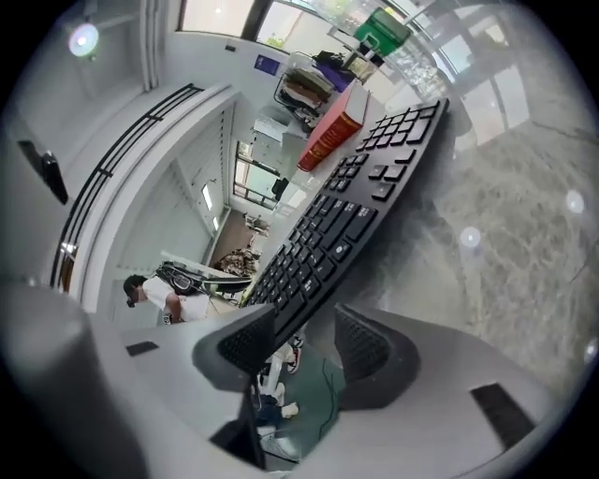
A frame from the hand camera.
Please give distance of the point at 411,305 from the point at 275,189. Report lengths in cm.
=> 301.0 cm.
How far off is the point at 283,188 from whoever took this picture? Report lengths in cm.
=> 285.0 cm.
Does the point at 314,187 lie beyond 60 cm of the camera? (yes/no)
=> No.
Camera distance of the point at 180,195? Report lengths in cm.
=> 250.9 cm.
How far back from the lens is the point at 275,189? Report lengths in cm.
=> 282.2 cm.
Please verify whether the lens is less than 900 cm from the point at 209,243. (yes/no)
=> Yes.
